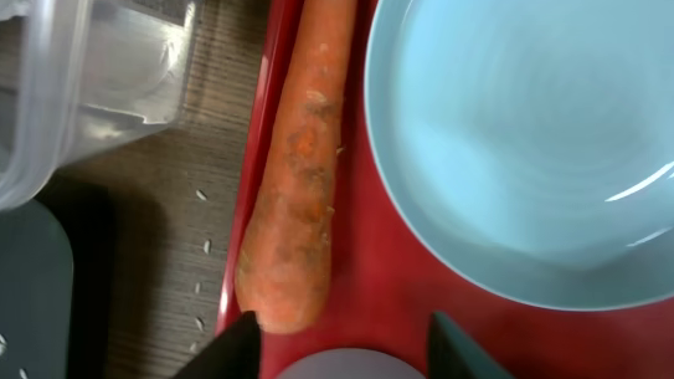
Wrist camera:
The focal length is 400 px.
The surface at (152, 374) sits 21.3 cm from the camera.
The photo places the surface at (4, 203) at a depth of 8.9 cm.
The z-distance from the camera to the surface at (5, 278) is 20.1 cm.
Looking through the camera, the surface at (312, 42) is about 15.1 cm away.
